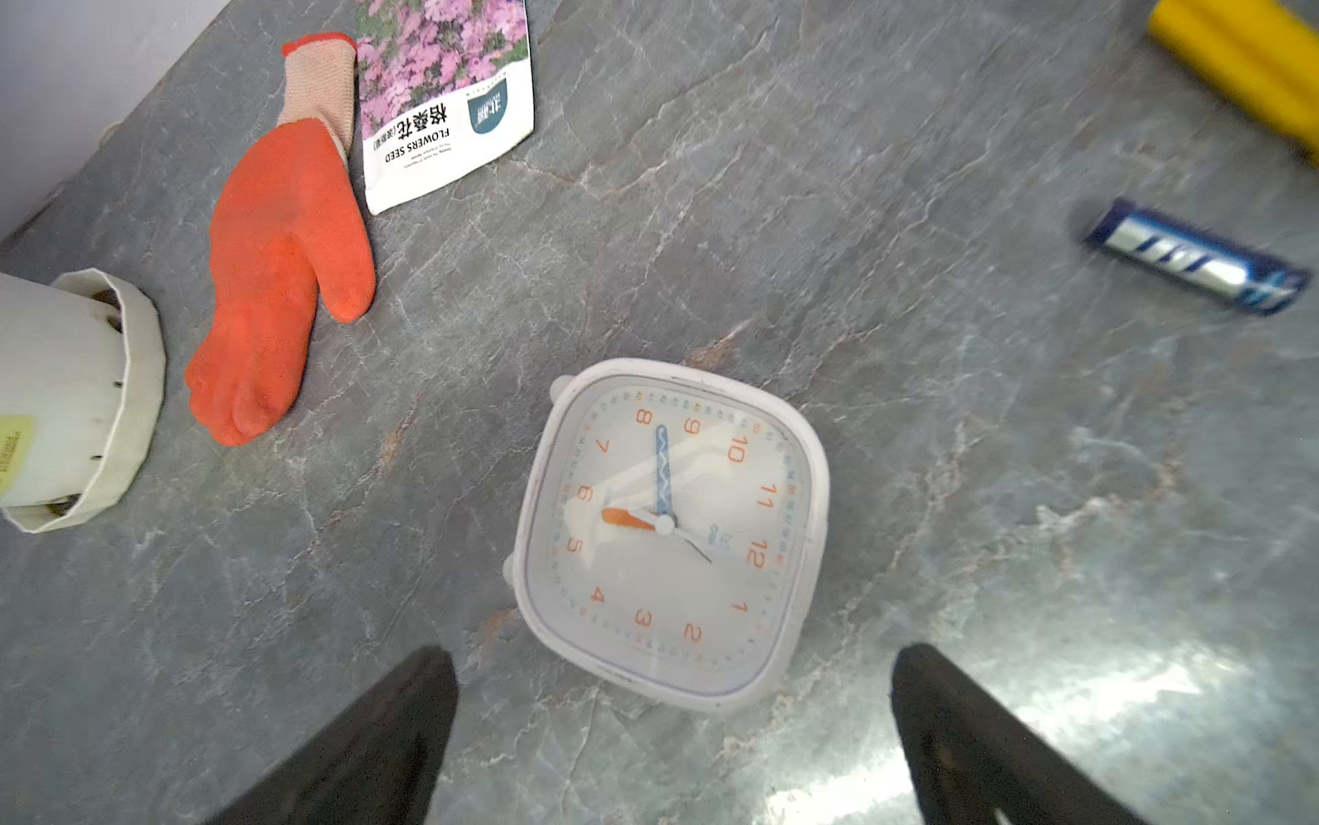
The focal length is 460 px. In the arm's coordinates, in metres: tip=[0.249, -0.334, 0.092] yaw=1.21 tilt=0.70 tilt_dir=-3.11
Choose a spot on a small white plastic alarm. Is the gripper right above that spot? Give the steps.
Small white plastic alarm: pixel (661, 568)
Where the gripper would land: (709, 617)
Error right in the image ≈ -0.014 m
Error up in the image ≈ 0.013 m
Image right, in the arm's axes = (cos(yaw), sin(yaw)) = (cos(1.21), sin(1.21)) = (0.353, 0.936)
Image up, in the arm's axes = (-sin(yaw), cos(yaw)) = (-0.936, 0.353)
Move = error right × image right + error up × image up = -0.014 × (0.353, 0.936) + 0.013 × (-0.936, 0.353) = (-0.017, -0.009) m
New position = tip + move = (0.249, -0.334) + (-0.017, -0.009) = (0.232, -0.343) m
Distance to move = √((-0.017)² + (-0.009)²) = 0.019 m
Lined up (within 0.02 m)? 0.019 < 0.02, so yes
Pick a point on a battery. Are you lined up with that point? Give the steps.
Battery: pixel (1211, 262)
Where the gripper would land: (709, 617)
Error right in the image ≈ 0.139 m
Error up in the image ≈ 0.093 m
Image right, in the arm's axes = (cos(yaw), sin(yaw)) = (cos(1.21), sin(1.21)) = (0.353, 0.936)
Image up, in the arm's axes = (-sin(yaw), cos(yaw)) = (-0.936, 0.353)
Move = error right × image right + error up × image up = 0.139 × (0.353, 0.936) + 0.093 × (-0.936, 0.353) = (-0.038, 0.163) m
New position = tip + move = (0.249, -0.334) + (-0.038, 0.163) = (0.211, -0.171) m
Distance to move = √((-0.038)² + 0.163²) = 0.167 m
Lined up (within 0.02 m)? 0.167 ≥ 0.02, so no
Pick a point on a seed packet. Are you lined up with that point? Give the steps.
Seed packet: pixel (442, 53)
Where the gripper would land: (709, 617)
Error right in the image ≈ -0.150 m
Error up in the image ≈ 0.252 m
Image right, in the arm's axes = (cos(yaw), sin(yaw)) = (cos(1.21), sin(1.21)) = (0.353, 0.936)
Image up, in the arm's axes = (-sin(yaw), cos(yaw)) = (-0.936, 0.353)
Move = error right × image right + error up × image up = -0.150 × (0.353, 0.936) + 0.252 × (-0.936, 0.353) = (-0.289, -0.051) m
New position = tip + move = (0.249, -0.334) + (-0.289, -0.051) = (-0.040, -0.385) m
Distance to move = √((-0.289)² + (-0.051)²) = 0.293 m
Lined up (within 0.02 m)? 0.293 ≥ 0.02, so no
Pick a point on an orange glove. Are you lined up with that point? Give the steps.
Orange glove: pixel (286, 225)
Where the gripper would land: (709, 617)
Error right in the image ≈ -0.243 m
Error up in the image ≈ 0.170 m
Image right, in the arm's axes = (cos(yaw), sin(yaw)) = (cos(1.21), sin(1.21)) = (0.353, 0.936)
Image up, in the arm's axes = (-sin(yaw), cos(yaw)) = (-0.936, 0.353)
Move = error right × image right + error up × image up = -0.243 × (0.353, 0.936) + 0.170 × (-0.936, 0.353) = (-0.245, -0.167) m
New position = tip + move = (0.249, -0.334) + (-0.245, -0.167) = (0.004, -0.501) m
Distance to move = √((-0.245)² + (-0.167)²) = 0.297 m
Lined up (within 0.02 m)? 0.297 ≥ 0.02, so no
